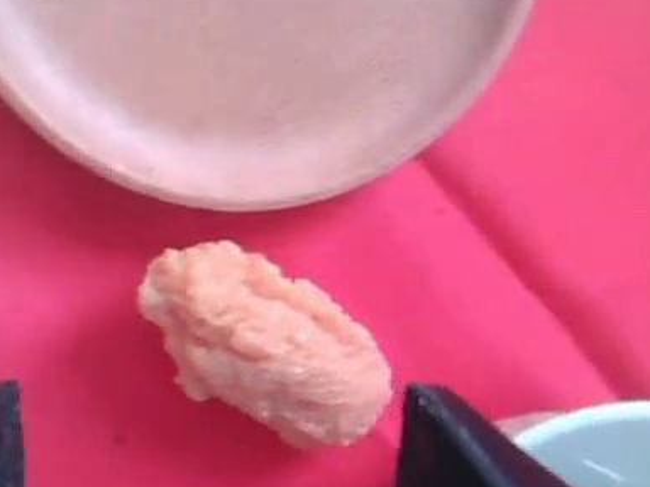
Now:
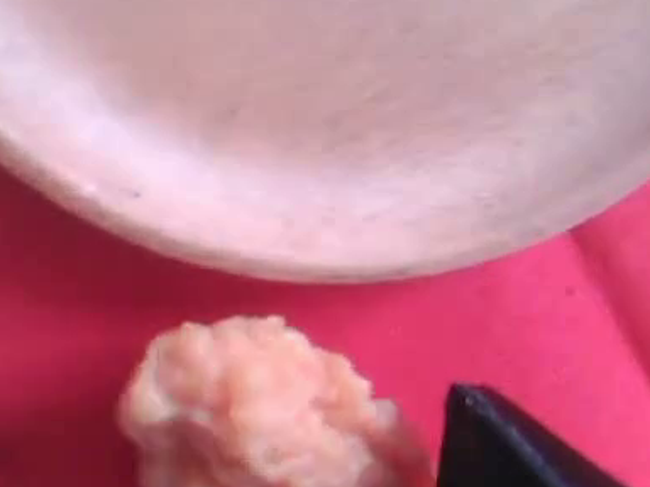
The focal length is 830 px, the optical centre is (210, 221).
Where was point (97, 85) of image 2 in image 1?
[121, 114]
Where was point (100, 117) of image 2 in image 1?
[125, 131]
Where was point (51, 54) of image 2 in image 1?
[94, 101]
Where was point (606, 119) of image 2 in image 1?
[419, 95]
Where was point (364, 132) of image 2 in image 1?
[278, 123]
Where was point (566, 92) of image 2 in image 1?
[393, 83]
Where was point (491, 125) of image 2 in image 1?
[353, 109]
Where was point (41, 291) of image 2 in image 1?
[105, 242]
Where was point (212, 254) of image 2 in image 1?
[195, 198]
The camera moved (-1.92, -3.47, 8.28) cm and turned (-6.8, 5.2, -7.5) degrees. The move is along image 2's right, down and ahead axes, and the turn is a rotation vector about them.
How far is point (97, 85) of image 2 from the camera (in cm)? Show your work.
In image 1: (121, 114)
Lens distortion: small
With the camera's turn undone = (121, 114) rotated by (6.8, -5.2, 7.5) degrees = (63, -6)
Parallax in y = -6 - 85 = -91 px
Pixels from centre = -6 - 221 = -227 px
Depth = (focal length * move down - pixels from centre * move ahead) / parallax = (830 * (-3.47) - (-227) * 8.28) / (-91) = (-2880.1 - (-1879.56)) / (-91) = -1000.54 / (-91) = 11.0 cm
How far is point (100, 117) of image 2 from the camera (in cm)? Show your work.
In image 1: (125, 131)
Lens distortion: small
With the camera's turn undone = (125, 131) rotated by (6.8, -5.2, 7.5) degrees = (65, 12)
Parallax in y = 12 - 117 = -105 px
Pixels from centre = 12 - 221 = -209 px
Depth = (focal length * move down - pixels from centre * move ahead) / parallax = (830 * (-3.47) - (-209) * 8.28) / (-105) = (-2880.1 - (-1730.52)) / (-105) = -1149.58 / (-105) = 10.9 cm
